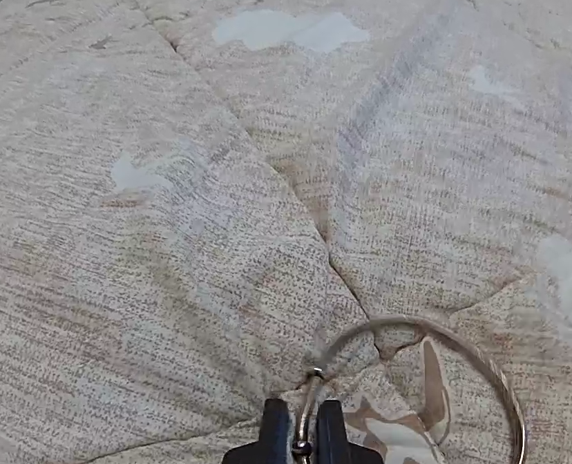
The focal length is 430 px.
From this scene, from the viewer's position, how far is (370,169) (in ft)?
0.54

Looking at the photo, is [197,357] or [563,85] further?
[563,85]

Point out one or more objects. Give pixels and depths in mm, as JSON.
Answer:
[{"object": "beige quilt", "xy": [222, 178], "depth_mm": 160}]

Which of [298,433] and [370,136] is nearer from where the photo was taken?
[298,433]

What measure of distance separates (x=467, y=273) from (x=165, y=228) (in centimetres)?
10.2

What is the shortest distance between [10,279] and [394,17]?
300 millimetres

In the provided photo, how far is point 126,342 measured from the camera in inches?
4.26

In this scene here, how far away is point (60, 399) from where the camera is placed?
9.8 centimetres

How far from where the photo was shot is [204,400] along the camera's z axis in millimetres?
99

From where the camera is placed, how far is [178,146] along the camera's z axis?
17.4cm

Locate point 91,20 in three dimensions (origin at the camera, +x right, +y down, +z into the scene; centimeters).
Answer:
(-17.1, -19.6, 32.0)

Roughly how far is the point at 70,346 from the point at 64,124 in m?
0.13

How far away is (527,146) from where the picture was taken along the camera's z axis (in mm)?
182

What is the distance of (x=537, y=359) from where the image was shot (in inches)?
4.39

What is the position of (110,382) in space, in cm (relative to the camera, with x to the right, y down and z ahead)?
(-4.7, 3.8, 10.1)

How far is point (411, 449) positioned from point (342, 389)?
0.079 ft

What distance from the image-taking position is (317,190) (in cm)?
15.7

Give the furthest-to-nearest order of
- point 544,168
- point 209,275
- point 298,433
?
point 544,168
point 209,275
point 298,433
